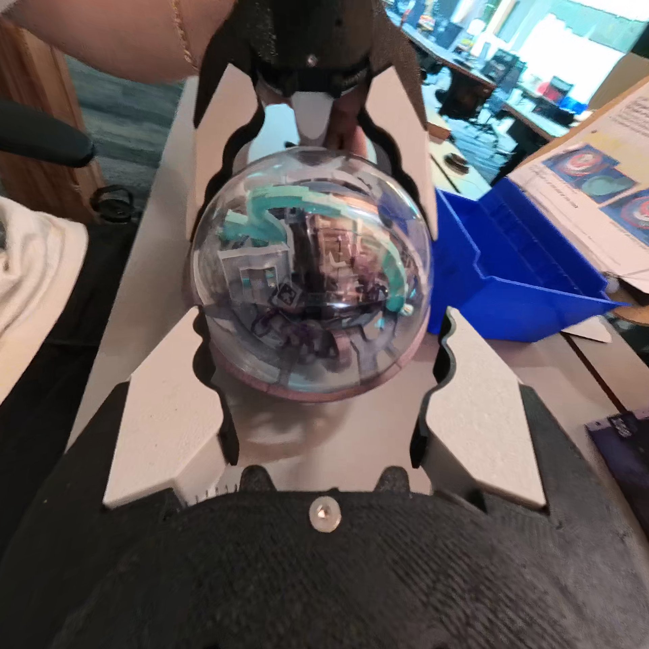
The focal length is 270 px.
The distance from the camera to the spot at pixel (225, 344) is 13.6 cm.
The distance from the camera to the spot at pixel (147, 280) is 23.7 cm.
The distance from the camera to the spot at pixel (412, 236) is 14.1 cm.
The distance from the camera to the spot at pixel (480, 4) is 390.5 cm.
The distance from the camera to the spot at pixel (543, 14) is 400.6 cm.
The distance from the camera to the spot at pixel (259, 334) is 13.3 cm.
